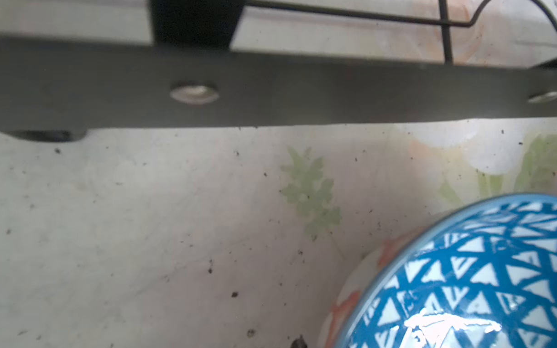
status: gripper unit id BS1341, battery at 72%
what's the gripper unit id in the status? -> it's BS1341
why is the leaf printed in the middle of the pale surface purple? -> it's not purple, that printed leaf is pale green.
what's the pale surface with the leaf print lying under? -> it's under the black metal frame and the patterned round dish.
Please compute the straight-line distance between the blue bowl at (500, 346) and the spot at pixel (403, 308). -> 44 mm
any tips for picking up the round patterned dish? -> grip it gently by the rim and keep it clear of the metal bar so it doesn't get knocked.
